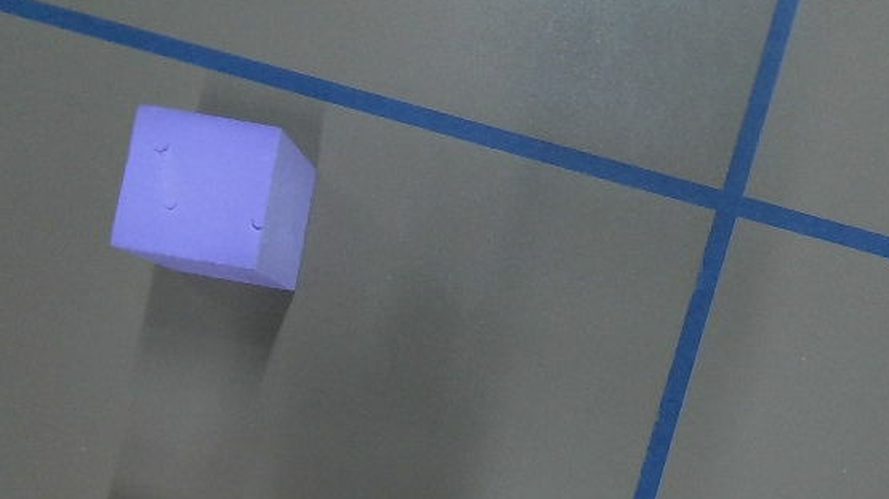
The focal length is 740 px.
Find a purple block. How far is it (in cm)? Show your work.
Pixel: (215, 187)
Endpoints: (123, 180), (307, 213)
Size in pixels = sqrt((307 - 123)^2 + (213 - 180)^2) = 187 px
True size: about 7.9 cm
Distance = focal length * true size / size in pixels = 740 * 7.9 / 187 = 31.3 cm
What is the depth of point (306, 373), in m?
0.356
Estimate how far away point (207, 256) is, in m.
0.299
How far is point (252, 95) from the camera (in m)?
0.362
